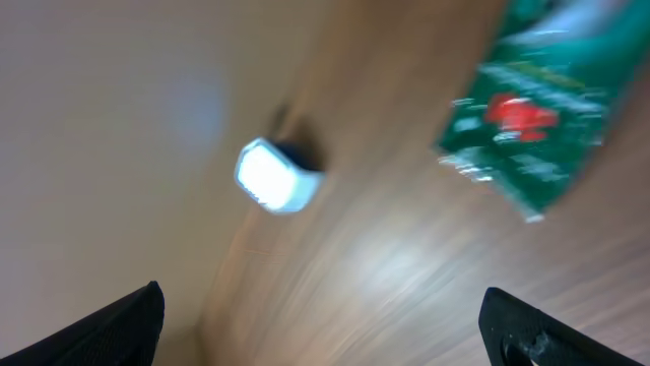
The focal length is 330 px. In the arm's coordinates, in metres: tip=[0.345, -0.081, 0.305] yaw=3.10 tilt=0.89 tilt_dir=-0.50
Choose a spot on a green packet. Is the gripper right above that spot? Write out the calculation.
Green packet: pixel (529, 123)
Going straight down, the gripper lands at: (573, 204)
Error right in the image ~ -0.034 m
Error up in the image ~ 0.076 m
Image right, in the arm's axes = (cos(yaw), sin(yaw)) = (cos(3.10), sin(3.10)) = (-0.999, 0.042)
Image up, in the arm's axes = (-sin(yaw), cos(yaw)) = (-0.042, -0.999)
Move = error right * image right + error up * image up = -0.034 * (-0.999, 0.042) + 0.076 * (-0.042, -0.999) = (0.031, -0.077) m
Target = tip + move = (0.345, -0.081) + (0.031, -0.077) = (0.376, -0.158) m
Distance to move = sqrt(0.031**2 + (-0.077)**2) = 0.083 m
Lined up (within 0.02 m)? 0.083 >= 0.02, so no
